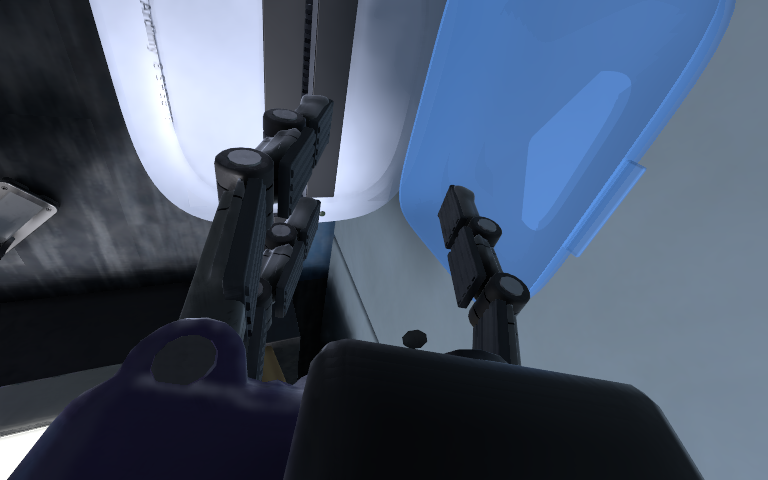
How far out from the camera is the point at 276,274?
130mm

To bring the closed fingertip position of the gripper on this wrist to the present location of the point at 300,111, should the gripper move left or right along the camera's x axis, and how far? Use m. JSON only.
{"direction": "left", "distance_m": 0.032}

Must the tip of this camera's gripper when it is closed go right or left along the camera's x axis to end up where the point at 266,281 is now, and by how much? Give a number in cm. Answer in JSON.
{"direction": "left", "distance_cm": 4.6}

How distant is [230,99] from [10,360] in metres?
0.882

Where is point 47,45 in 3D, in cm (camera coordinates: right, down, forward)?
(-57.4, -33.2, 54.0)

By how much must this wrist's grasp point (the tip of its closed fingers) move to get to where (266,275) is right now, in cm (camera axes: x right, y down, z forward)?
(-4.8, 3.1, -2.6)

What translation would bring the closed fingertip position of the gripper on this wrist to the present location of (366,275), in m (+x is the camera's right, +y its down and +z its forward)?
(-0.043, 0.102, 0.615)

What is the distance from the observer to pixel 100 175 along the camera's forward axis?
0.691 meters

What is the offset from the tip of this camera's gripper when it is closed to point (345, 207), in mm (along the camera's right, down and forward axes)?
(-50, -26, 257)

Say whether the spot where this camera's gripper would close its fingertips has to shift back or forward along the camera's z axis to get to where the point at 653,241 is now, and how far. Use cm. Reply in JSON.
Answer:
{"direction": "forward", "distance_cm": 7.3}

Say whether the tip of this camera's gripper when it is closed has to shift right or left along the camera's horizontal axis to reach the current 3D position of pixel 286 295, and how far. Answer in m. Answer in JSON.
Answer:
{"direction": "left", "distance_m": 0.040}

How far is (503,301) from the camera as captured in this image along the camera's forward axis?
0.353 feet

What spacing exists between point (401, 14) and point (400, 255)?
38.3 centimetres

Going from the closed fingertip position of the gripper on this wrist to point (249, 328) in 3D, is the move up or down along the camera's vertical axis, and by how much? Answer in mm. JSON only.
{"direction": "down", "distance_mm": 35}

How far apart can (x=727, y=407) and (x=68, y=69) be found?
956 millimetres

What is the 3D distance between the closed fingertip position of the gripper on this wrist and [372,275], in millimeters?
587

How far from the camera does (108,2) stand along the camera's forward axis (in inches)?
8.74

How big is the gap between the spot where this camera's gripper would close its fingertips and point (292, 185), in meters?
0.065

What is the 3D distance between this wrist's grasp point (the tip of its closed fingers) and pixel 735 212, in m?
0.211

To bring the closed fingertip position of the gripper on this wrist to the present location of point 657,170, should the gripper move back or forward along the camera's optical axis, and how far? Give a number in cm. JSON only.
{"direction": "forward", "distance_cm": 6.8}
